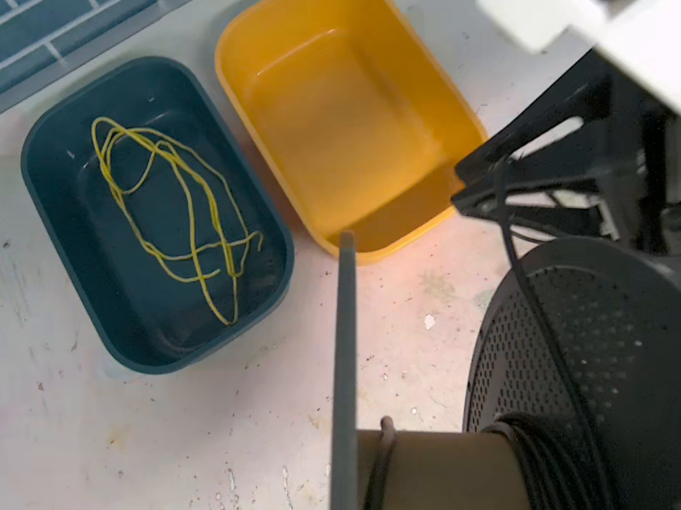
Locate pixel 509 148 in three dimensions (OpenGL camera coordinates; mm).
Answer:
(74, 43, -217)

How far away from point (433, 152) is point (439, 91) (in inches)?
2.20

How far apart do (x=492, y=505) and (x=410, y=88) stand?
412 millimetres

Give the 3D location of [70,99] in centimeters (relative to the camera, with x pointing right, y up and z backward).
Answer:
(-23.4, 12.5, -42.3)

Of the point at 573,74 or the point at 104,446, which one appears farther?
the point at 104,446

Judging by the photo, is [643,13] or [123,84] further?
[123,84]

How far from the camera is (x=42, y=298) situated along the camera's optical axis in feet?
1.467

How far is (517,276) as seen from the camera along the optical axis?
15.7 centimetres

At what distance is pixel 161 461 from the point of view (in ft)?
1.333

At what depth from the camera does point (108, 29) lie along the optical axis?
1.779ft

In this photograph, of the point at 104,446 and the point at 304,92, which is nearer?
the point at 104,446

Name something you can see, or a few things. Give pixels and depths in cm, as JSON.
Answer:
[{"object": "dark teal bin", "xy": [41, 180], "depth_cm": 41.6}, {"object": "yellow bin", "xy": [337, 119], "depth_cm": 47.7}]

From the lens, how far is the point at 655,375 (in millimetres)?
92

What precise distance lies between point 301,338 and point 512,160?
10.53 inches

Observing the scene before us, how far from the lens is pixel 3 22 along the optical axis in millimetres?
473

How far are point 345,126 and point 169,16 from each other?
226 millimetres

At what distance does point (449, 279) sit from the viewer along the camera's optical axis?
0.437 metres

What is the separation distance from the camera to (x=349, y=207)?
453mm
